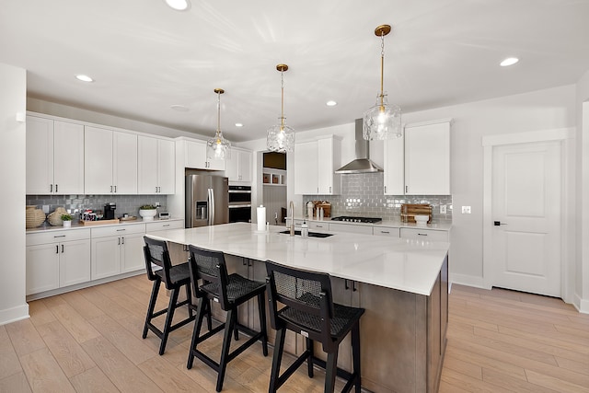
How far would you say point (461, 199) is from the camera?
3969mm

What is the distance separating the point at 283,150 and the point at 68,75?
2.51 meters

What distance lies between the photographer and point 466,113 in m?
3.90

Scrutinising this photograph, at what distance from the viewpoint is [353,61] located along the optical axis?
8.75 ft

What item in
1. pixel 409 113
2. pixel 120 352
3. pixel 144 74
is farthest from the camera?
pixel 409 113

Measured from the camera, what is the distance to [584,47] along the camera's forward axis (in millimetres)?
2418

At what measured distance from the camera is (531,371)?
2053mm

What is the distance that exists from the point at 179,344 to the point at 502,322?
3.21 meters

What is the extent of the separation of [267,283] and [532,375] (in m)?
2.13

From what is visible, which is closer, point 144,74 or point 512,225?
point 144,74

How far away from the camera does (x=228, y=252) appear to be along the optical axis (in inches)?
82.8

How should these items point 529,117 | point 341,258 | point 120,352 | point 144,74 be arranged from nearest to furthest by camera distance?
point 341,258
point 120,352
point 144,74
point 529,117

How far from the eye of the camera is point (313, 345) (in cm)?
201

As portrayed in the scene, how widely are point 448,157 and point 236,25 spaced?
10.7 feet

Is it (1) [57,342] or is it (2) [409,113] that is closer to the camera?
(1) [57,342]

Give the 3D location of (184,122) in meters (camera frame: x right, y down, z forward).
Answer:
(-2.01, -1.35, 4.95)

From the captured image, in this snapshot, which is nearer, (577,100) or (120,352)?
(120,352)

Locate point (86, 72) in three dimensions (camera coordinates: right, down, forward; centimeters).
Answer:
(-222, -133, 289)

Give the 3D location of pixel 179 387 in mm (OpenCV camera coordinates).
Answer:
(-790, 1320, 1862)

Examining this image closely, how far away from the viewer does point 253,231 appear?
3127 mm

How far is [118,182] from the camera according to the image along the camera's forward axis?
4.28m

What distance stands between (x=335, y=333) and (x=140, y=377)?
154 cm

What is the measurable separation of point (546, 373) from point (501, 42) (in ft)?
8.78
